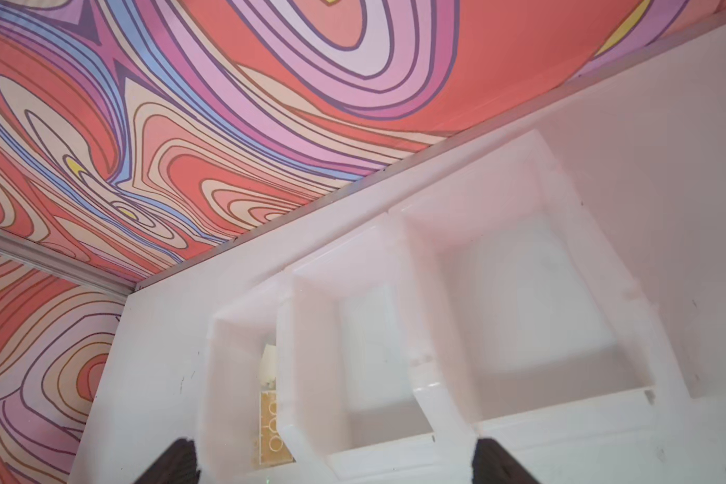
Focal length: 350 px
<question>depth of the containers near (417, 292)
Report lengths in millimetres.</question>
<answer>251 millimeters</answer>
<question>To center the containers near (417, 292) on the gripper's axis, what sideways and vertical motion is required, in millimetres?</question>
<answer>66 millimeters to the right, 46 millimeters down</answer>
